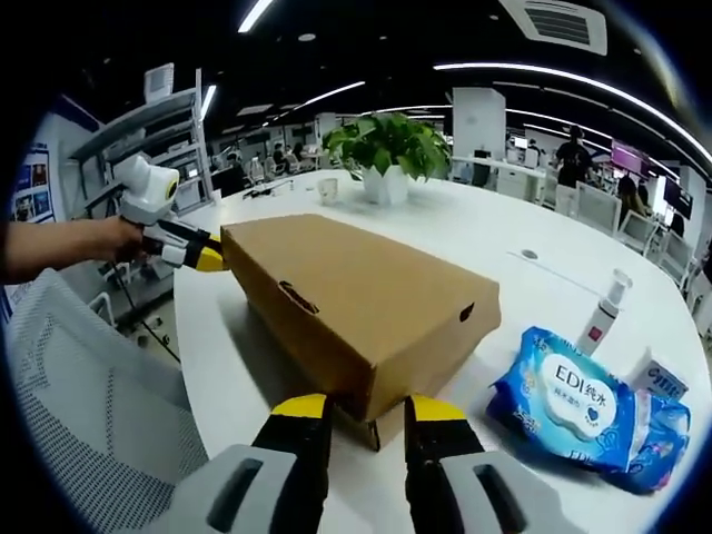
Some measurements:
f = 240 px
Who's closer to the camera, pixel (243,427) or pixel (285,450)? Tell me briefly.
=> Going with pixel (285,450).
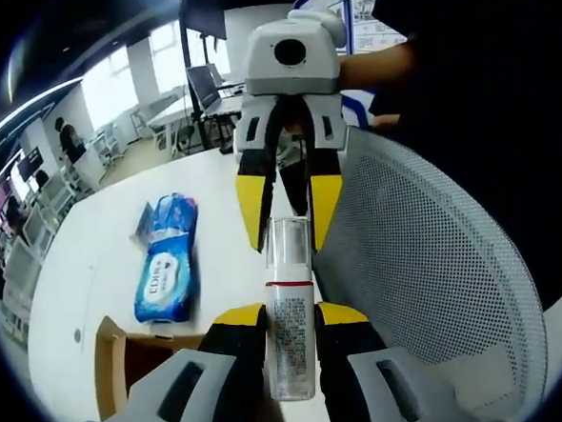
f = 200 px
Who's closer to the camera, pixel (266,179) or pixel (138,328)? Tell me briefly.
=> Going with pixel (266,179).
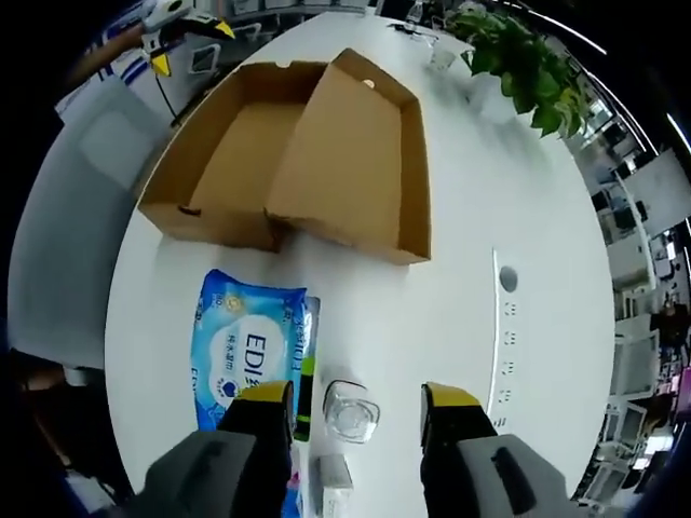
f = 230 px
Who's closer to the camera, pixel (166,267) or pixel (194,372)? Tell me briefly.
=> Going with pixel (194,372).
